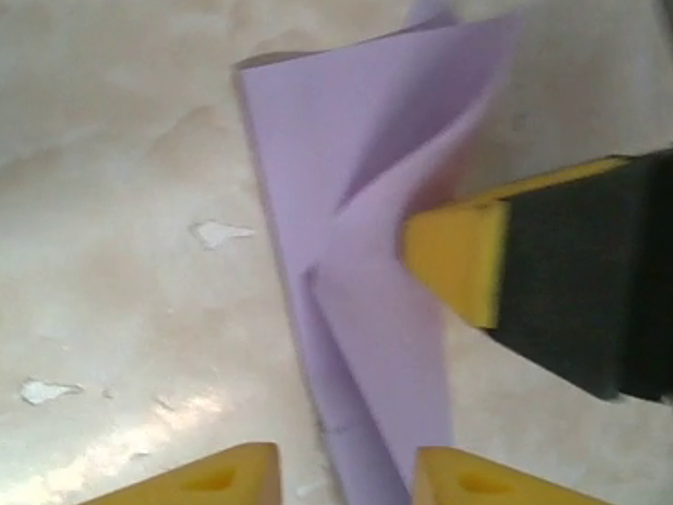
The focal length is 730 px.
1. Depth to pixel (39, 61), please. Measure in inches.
5.8in
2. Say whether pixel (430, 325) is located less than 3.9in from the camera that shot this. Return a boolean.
False
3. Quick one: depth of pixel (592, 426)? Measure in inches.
11.1in
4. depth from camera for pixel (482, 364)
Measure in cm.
24.0cm
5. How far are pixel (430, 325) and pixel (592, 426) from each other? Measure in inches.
4.0in
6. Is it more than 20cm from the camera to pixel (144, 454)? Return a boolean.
False
